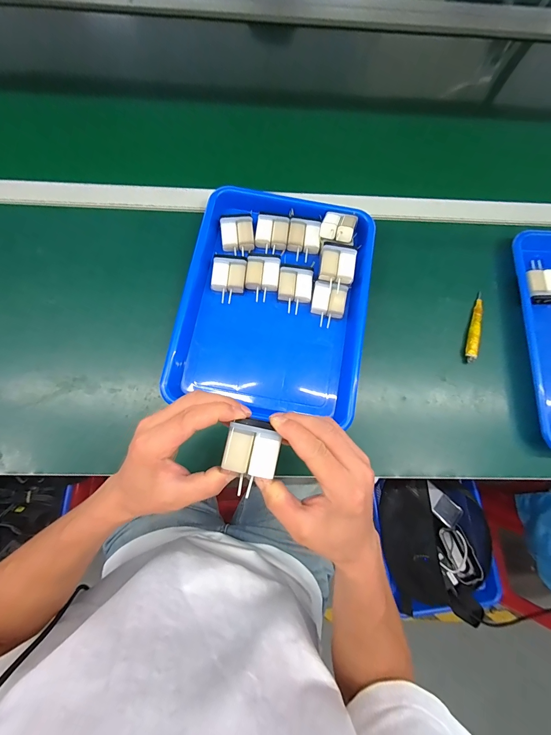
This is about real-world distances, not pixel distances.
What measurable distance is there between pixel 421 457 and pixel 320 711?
278 mm

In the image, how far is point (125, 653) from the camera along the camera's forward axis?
0.841 feet

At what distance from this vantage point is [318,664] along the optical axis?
31.1 cm

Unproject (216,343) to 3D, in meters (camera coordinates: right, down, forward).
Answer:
(-0.082, -0.033, 0.417)

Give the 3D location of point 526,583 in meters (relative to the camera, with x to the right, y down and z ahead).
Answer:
(0.749, 0.646, 0.894)

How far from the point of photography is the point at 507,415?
1.417ft

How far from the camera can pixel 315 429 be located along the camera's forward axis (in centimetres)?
25.0

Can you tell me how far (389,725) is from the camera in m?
0.260

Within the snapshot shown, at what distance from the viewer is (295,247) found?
1.426ft

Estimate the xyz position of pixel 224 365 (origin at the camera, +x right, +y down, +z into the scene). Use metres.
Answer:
(-0.071, -0.003, 0.414)

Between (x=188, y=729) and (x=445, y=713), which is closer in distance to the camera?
(x=188, y=729)

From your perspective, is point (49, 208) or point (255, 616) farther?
point (49, 208)

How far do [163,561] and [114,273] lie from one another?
1.407ft

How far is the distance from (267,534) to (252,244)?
1.547 feet

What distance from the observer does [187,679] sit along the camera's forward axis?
0.253m

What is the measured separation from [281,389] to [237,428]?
0.159 meters

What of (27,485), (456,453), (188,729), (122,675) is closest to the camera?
(188,729)

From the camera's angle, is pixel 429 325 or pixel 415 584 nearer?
pixel 429 325

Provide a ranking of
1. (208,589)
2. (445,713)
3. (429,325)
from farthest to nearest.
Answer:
(429,325) > (208,589) > (445,713)

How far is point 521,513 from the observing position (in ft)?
2.744

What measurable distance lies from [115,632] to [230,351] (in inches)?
12.27

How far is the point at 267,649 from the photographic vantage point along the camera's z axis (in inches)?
11.44

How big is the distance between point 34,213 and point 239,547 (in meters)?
0.598
